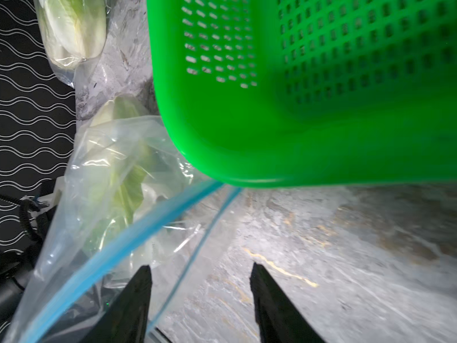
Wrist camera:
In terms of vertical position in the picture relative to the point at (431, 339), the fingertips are further up.
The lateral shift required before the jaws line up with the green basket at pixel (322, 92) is 9 cm right.
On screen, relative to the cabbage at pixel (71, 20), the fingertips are lower.
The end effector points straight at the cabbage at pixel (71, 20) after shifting 23 cm left and 15 cm up.
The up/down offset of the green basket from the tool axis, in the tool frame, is 7 cm up.
